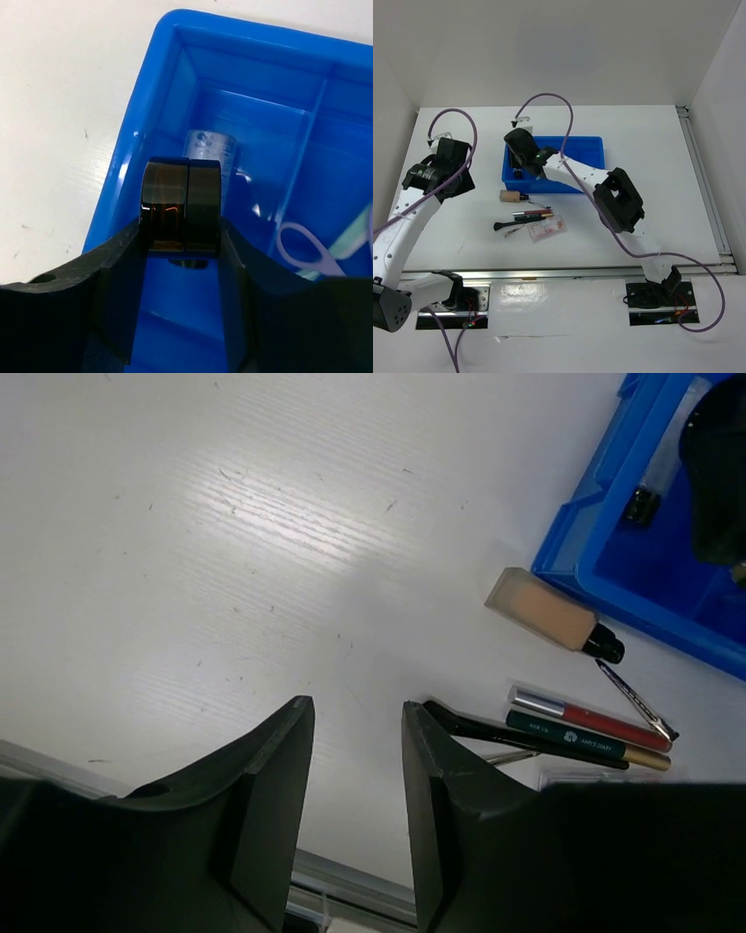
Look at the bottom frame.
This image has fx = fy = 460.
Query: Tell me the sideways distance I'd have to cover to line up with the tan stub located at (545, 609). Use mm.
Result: It's 121 millimeters right.
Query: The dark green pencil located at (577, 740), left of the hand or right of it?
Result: Should be right.
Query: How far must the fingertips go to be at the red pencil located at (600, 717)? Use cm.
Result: It's 26.6 centimeters.
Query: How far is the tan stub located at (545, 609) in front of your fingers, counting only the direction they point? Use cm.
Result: Estimated 13.9 centimeters.
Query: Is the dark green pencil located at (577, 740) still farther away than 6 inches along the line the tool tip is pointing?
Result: No
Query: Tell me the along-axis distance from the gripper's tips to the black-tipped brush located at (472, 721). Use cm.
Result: About 10.0 centimeters along the axis.
